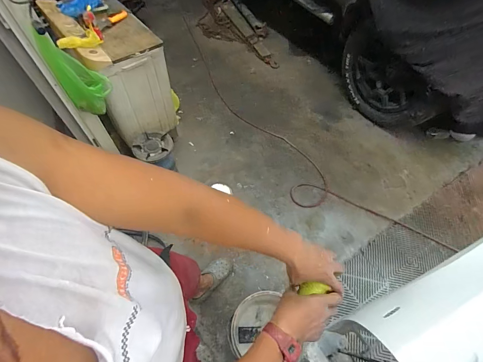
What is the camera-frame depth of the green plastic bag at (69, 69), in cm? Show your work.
Opposite edges: (32, 31), (111, 90)
True size parallel to the image plane ≈ 41.6 cm
Apparent size = √((111 − 32)² + (90 − 31)²) = 99 px
Focal length ≈ 280 px
Depth = focal length × true size ÷ apparent size = 280 × 41.6 ÷ 99 = 117.7 cm
